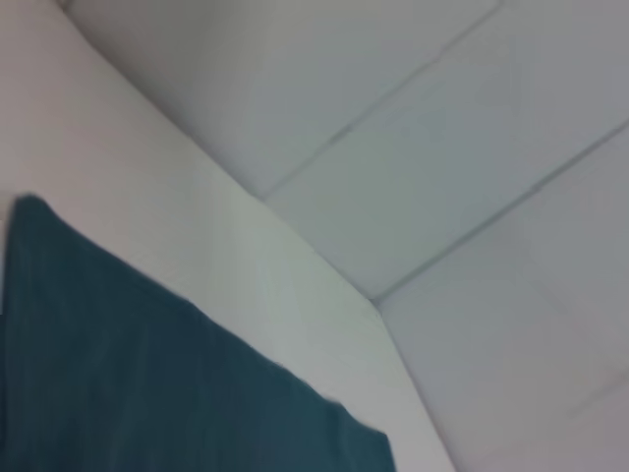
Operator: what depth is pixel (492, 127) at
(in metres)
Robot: 1.049 m
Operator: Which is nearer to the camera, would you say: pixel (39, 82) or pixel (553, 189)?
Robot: pixel (39, 82)
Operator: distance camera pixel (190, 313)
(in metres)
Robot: 0.548 m
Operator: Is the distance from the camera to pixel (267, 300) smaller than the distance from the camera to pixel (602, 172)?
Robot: yep
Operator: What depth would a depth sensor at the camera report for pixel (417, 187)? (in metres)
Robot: 1.093 m
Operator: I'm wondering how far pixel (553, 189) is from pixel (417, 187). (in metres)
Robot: 0.274 m
